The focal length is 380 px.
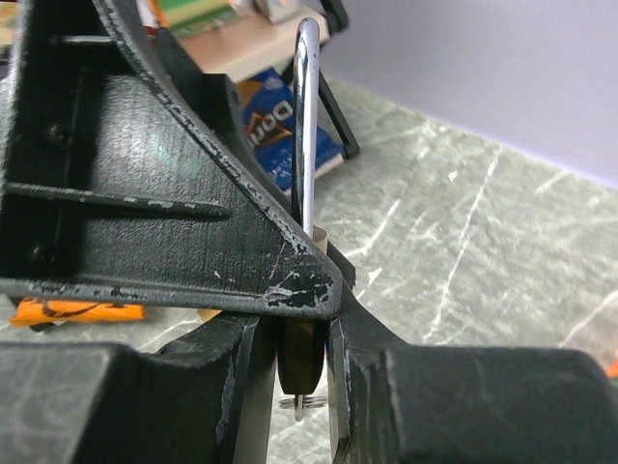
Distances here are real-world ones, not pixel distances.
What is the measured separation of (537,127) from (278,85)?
0.37 m

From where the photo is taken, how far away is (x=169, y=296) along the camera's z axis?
0.308 feet

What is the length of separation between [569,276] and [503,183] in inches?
6.01

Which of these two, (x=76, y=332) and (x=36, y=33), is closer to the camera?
(x=36, y=33)

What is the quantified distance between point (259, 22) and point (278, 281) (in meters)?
0.39

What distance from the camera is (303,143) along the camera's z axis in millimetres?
112

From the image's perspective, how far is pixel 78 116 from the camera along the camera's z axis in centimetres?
9.9

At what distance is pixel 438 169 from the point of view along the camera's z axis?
0.56 metres

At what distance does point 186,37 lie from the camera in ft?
1.25

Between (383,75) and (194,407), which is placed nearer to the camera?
(194,407)

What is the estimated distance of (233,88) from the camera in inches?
7.54

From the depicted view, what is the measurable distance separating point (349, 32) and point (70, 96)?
0.62 meters

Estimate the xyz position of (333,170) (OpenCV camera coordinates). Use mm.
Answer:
(27, -92, 589)

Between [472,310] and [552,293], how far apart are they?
95mm

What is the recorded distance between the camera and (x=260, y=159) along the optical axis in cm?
54.0

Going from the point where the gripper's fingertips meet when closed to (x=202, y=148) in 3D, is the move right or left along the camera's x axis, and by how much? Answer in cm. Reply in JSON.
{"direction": "left", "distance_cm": 2.4}

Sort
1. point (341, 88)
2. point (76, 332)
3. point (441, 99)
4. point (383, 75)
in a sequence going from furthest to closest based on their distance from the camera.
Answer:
point (341, 88) → point (383, 75) → point (441, 99) → point (76, 332)

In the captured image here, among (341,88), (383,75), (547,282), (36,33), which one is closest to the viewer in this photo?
(36,33)

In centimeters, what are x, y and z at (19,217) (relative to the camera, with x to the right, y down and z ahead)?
(-7.0, -0.3, 8.8)

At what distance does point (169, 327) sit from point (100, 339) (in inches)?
3.73

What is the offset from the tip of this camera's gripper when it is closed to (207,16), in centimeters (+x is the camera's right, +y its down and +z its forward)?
(-10.4, -23.2, 22.8)

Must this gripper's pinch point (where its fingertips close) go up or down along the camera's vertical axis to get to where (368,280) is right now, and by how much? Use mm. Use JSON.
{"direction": "down", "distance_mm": 46}

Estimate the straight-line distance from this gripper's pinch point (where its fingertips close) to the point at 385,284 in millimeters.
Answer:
343

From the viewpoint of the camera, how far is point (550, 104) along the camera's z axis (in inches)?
19.00

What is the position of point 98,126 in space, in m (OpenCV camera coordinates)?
(-0.057, -0.027, 0.099)

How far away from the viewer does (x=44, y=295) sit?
8.9cm
